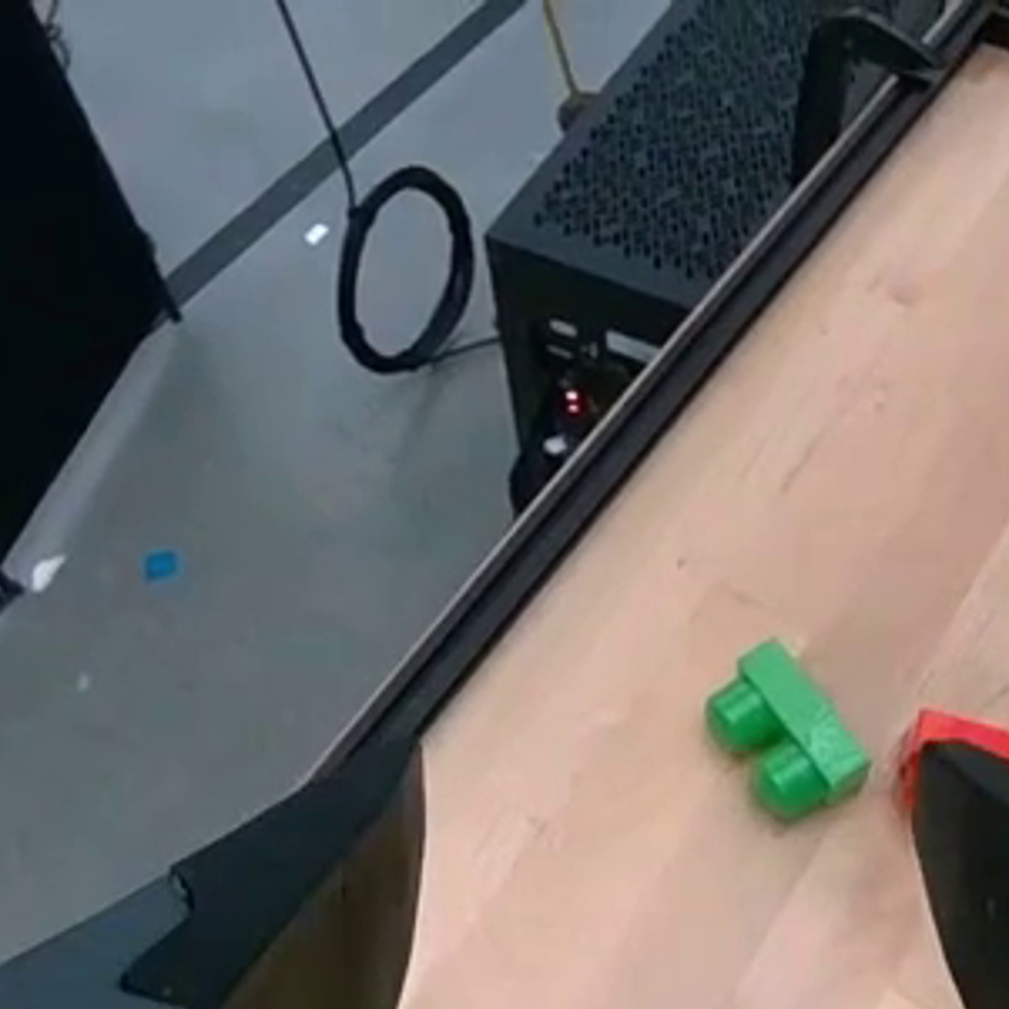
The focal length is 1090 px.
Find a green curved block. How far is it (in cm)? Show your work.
Location: (765, 715)
Opposite edges: (738, 672), (829, 800)
Apparent span = sqrt((829 - 738)**2 + (800 - 672)**2) = 157 px
Actual span ~ 6.1 cm
Distance = focal length * actual span / apparent span = 1090 * 6.1 / 157 = 42.4 cm
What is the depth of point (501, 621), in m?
0.472
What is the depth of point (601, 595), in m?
0.484
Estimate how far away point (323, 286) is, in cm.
170.8
